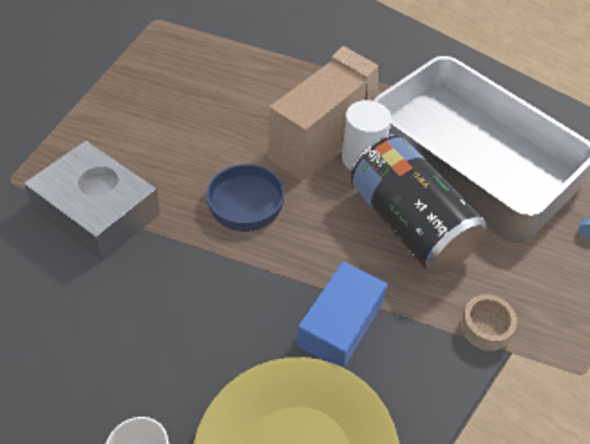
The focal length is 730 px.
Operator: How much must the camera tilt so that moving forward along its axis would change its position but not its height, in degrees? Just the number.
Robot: 52
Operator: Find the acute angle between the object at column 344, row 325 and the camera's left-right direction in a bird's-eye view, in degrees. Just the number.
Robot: 59
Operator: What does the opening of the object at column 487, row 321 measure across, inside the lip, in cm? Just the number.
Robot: 3.4
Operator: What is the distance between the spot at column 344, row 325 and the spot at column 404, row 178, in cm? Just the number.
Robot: 14.1
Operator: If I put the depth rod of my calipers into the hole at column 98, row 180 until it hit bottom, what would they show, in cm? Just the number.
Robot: 1.0
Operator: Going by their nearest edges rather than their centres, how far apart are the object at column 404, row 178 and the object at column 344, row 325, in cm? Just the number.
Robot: 3.9
